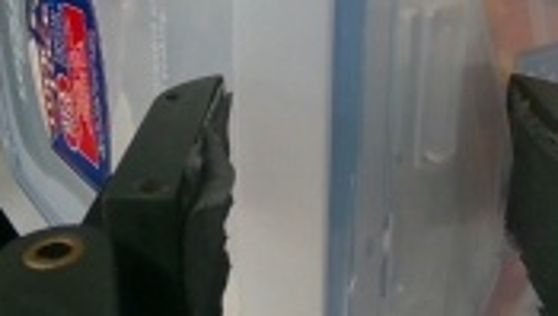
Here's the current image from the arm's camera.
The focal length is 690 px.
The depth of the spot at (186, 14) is 133 mm.
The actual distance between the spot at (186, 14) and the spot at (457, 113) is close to 63 mm.
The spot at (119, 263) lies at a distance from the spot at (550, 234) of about 51 mm.
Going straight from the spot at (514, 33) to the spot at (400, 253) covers 36 mm.
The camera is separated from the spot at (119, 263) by 74 mm.
